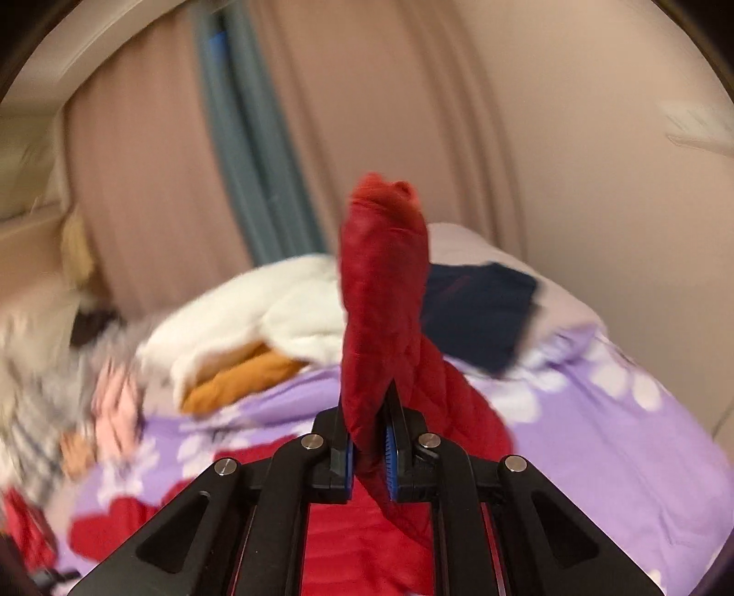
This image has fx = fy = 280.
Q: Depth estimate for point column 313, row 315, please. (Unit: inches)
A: 21.1 inches
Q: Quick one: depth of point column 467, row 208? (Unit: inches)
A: 43.0 inches
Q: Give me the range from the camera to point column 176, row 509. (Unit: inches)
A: 1.7 inches
